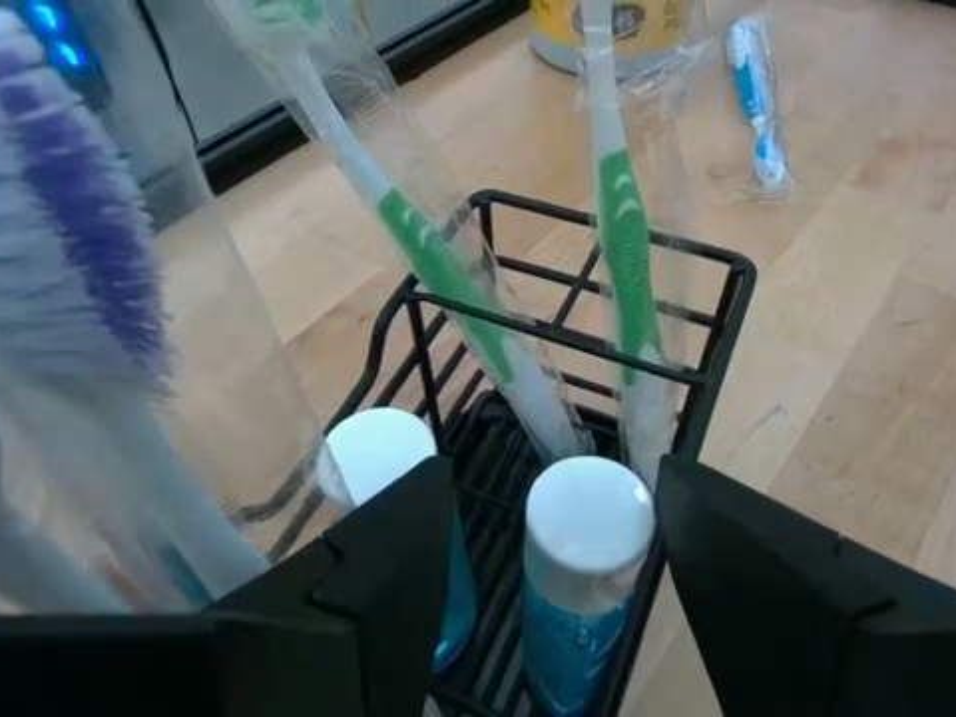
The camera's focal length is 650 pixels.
What's the minimum gripper opening that fits around the white cap at (592, 518) in inches? Number only.
0.8
